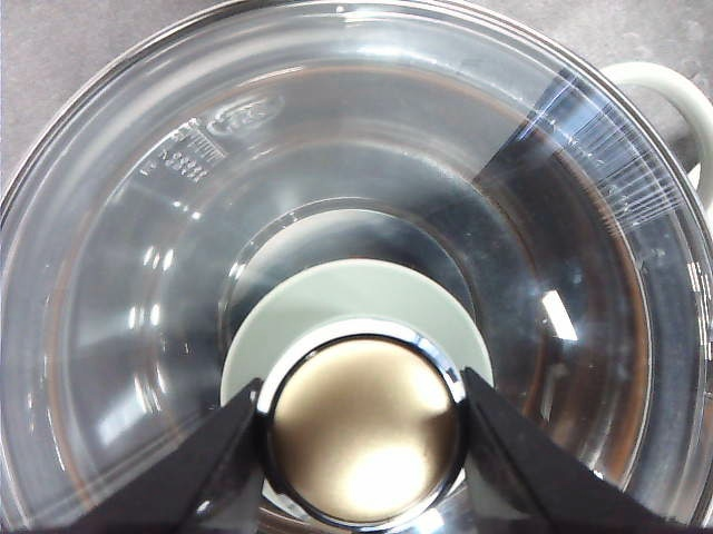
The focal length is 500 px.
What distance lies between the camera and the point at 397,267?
0.124 metres

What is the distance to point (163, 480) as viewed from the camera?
0.259 ft

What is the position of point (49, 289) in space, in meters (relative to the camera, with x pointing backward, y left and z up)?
(-0.167, 0.105, -0.008)

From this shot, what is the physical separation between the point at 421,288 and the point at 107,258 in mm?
122

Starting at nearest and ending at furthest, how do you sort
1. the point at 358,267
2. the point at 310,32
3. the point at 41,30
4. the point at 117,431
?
the point at 358,267 → the point at 310,32 → the point at 117,431 → the point at 41,30

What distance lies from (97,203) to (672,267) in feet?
0.632

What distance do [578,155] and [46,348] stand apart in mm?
193

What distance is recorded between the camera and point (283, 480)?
10.5 centimetres

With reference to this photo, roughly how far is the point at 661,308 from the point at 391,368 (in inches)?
4.76

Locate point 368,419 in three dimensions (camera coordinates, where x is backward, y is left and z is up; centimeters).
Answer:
(-10.4, 0.1, -3.2)

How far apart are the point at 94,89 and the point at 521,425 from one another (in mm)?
147

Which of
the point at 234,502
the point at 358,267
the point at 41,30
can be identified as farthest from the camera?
the point at 41,30

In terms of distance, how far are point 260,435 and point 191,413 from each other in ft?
0.494

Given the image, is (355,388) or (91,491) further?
(91,491)

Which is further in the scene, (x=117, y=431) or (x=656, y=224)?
(x=117, y=431)

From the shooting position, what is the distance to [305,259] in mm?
263

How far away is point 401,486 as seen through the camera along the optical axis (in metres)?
0.104

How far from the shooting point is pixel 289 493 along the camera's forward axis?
0.105m

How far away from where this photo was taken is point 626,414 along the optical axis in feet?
0.613

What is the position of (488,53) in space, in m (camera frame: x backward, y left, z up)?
(-0.160, -0.037, 0.067)

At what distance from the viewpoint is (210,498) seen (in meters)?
0.082

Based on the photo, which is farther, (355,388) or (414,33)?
(414,33)

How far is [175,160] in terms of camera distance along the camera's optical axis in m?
0.183
